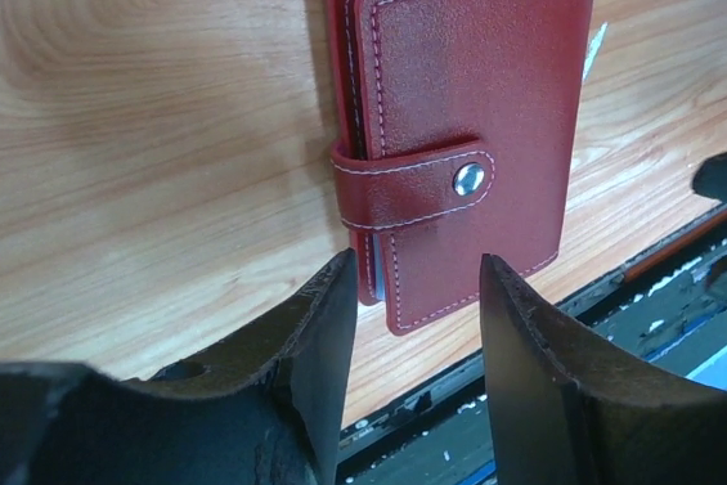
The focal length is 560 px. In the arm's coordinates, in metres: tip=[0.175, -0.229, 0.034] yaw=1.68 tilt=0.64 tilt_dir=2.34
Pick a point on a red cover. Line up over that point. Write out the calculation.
Red cover: pixel (456, 28)
Going straight down, the gripper lands at: (404, 249)
Error right in the image: about 0.014 m
Error up in the image: about 0.059 m
Image right, in the arm's axes = (cos(yaw), sin(yaw)) = (cos(1.68), sin(1.68)) = (-0.109, 0.994)
Image up, in the arm's axes = (-sin(yaw), cos(yaw)) = (-0.994, -0.109)
Move = error right * image right + error up * image up = 0.014 * (-0.109, 0.994) + 0.059 * (-0.994, -0.109) = (-0.060, 0.007) m
New position = tip + move = (0.175, -0.229) + (-0.060, 0.007) = (0.115, -0.222) m
Length of the move = sqrt((-0.060)^2 + 0.007^2) = 0.060 m
Lined up before the move (within 0.02 m)? 0.060 >= 0.02, so no
